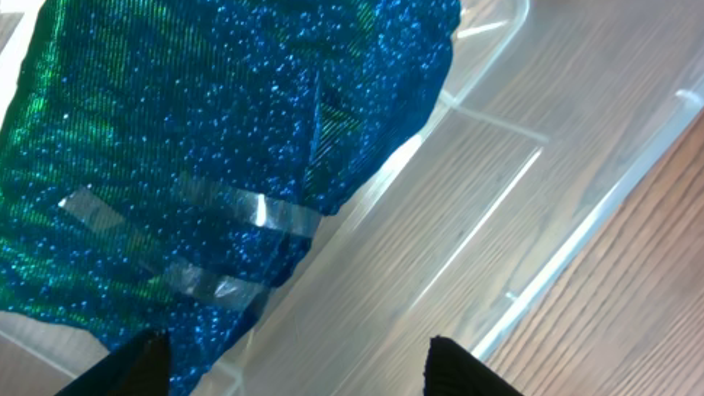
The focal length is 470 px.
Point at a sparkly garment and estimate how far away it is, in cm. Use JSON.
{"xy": [232, 76], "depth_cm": 19.0}
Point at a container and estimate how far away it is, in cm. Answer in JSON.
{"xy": [607, 34], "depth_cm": 26.6}
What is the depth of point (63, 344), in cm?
28.4
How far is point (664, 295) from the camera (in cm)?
30.0
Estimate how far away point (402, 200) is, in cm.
27.9
